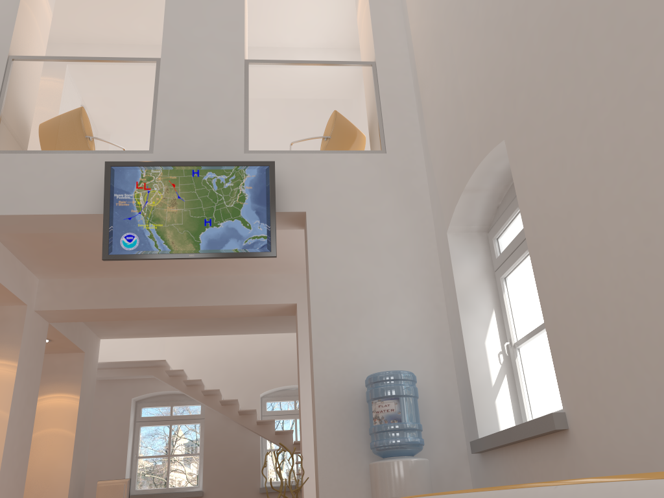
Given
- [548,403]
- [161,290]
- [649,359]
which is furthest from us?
[161,290]

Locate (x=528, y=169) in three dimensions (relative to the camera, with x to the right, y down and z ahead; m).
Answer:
(1.09, -0.44, 3.19)

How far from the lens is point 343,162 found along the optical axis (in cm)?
524

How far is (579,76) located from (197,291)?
5.49 metres

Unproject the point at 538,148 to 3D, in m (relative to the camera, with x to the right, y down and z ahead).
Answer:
(1.10, -0.53, 3.07)

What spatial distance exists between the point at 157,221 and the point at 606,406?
3537mm

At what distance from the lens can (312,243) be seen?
488 centimetres

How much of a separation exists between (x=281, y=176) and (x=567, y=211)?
287cm

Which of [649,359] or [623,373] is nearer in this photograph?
[649,359]

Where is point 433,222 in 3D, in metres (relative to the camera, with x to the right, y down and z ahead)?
(0.90, -0.24, 5.07)

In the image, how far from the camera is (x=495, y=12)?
11.8 feet

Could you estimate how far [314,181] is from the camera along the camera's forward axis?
5.14 metres

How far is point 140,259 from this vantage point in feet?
15.1

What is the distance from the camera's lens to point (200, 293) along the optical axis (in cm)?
717

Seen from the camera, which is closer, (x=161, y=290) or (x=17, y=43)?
(x=17, y=43)

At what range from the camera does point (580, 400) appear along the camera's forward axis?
8.82ft

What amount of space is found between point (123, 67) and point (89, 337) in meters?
5.00

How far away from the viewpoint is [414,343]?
4.60m

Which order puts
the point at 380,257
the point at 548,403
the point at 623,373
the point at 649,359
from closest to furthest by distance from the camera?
1. the point at 649,359
2. the point at 623,373
3. the point at 548,403
4. the point at 380,257

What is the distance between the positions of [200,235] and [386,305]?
1.62 m

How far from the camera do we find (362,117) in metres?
5.50

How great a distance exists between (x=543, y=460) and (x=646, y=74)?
6.57ft
